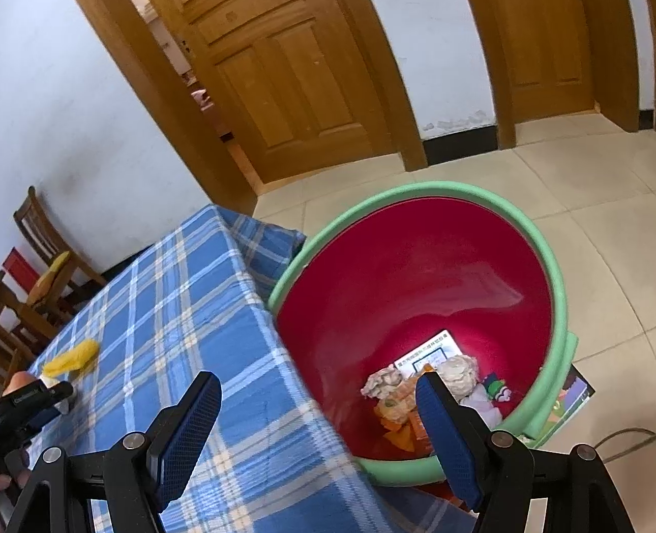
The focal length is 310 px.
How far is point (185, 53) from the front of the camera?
1192 mm

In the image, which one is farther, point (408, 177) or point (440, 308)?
point (408, 177)

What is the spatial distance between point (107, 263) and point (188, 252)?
1814 mm

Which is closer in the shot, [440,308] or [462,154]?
[440,308]

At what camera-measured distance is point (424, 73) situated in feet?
3.273

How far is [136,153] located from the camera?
1197 millimetres

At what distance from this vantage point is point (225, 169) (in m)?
1.436

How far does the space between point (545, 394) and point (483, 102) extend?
1291 mm

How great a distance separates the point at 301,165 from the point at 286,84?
1.494ft

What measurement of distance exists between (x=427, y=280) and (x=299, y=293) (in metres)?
0.153

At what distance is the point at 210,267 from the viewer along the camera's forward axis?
31.3 centimetres

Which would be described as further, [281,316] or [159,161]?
[159,161]

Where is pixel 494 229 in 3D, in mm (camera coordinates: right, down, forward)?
(142, -34, 242)

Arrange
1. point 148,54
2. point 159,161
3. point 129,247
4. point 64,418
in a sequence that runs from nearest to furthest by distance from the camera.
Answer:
point 64,418
point 148,54
point 159,161
point 129,247

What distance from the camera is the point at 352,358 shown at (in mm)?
387

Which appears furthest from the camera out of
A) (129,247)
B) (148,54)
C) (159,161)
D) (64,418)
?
(129,247)

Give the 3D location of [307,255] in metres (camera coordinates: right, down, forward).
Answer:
(-0.019, -0.011, 0.304)

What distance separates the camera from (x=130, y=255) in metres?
1.645

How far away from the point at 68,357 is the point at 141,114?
121.7 centimetres

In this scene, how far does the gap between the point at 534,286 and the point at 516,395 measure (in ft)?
0.608

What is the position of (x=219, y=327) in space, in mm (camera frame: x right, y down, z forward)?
(-87, 48, 239)

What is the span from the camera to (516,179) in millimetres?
1033

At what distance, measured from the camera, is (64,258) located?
1347 millimetres
